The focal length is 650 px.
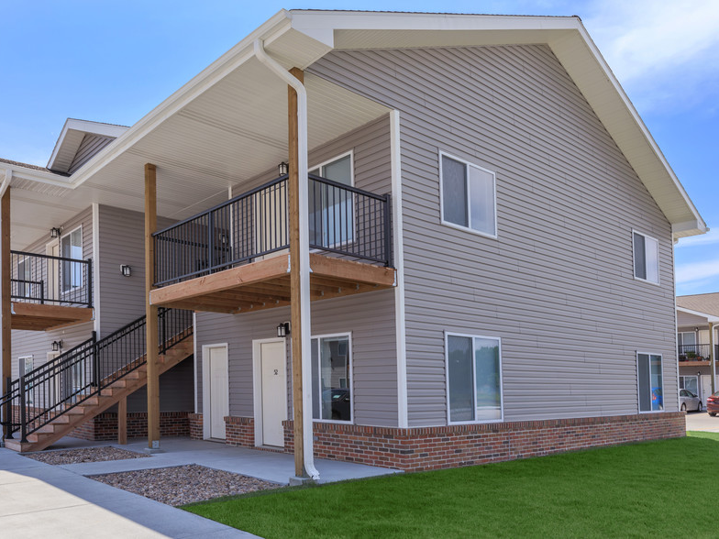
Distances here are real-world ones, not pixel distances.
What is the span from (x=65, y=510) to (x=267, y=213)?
6762mm

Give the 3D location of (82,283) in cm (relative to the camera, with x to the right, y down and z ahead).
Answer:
(-689, 35, 1616)

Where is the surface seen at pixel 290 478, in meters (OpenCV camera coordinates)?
(-0.88, 2.66, 8.22)

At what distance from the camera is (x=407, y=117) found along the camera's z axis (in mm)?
10334

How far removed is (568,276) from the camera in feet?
44.7

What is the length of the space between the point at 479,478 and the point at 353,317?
10.2 ft

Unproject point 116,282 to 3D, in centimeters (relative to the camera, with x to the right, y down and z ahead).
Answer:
(-590, 32, 1576)

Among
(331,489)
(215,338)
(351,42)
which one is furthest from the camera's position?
(215,338)

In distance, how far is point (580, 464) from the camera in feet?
35.6

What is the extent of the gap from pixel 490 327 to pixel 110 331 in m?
9.20

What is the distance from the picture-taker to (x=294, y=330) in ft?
27.4

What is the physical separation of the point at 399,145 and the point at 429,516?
565 cm

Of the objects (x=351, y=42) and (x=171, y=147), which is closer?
(x=351, y=42)

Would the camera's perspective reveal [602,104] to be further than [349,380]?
Yes

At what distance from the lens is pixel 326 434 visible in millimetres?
10524

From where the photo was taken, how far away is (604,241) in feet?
49.4

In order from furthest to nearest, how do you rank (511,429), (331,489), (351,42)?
(511,429) > (351,42) > (331,489)

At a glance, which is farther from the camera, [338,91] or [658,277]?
[658,277]

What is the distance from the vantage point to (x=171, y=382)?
1582 centimetres

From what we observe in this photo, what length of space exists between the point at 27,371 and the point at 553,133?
54.0 feet

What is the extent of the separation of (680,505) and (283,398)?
6.83 meters

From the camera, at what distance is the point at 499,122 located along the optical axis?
12.4 meters

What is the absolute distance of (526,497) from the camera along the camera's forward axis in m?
7.80
